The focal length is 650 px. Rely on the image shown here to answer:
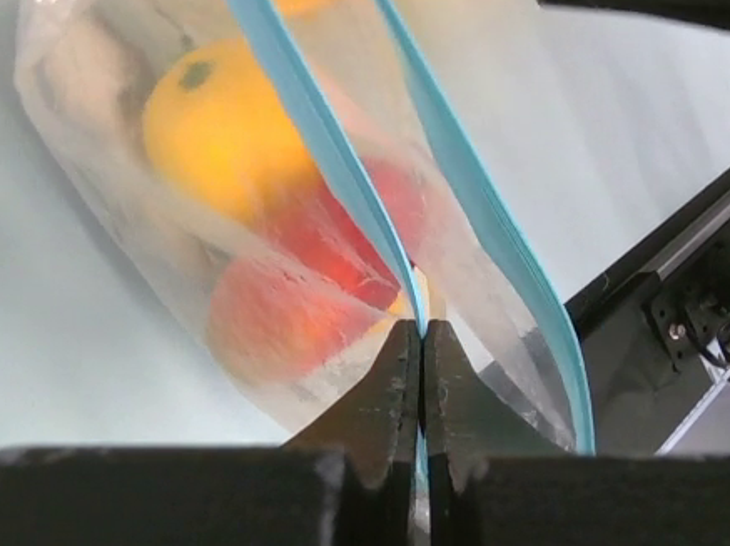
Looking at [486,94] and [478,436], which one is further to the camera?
[486,94]

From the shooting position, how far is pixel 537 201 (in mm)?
467

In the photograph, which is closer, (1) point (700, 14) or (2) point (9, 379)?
(1) point (700, 14)

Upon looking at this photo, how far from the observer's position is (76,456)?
0.036 m

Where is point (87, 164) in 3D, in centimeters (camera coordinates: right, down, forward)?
(-13.6, -5.4, 33.5)

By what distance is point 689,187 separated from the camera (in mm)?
550

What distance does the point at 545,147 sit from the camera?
474 mm

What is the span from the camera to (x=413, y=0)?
42.5 cm

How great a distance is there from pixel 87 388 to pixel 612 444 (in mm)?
361

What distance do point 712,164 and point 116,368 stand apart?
51.9 centimetres

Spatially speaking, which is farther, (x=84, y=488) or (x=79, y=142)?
(x=79, y=142)

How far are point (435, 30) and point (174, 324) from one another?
0.830 ft

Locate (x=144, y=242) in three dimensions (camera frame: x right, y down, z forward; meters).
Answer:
(-0.112, -0.016, 0.346)

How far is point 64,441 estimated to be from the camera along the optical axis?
1.062 feet

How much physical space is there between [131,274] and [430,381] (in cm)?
26.6

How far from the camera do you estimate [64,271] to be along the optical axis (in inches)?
12.84

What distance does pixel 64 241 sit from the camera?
0.327 m
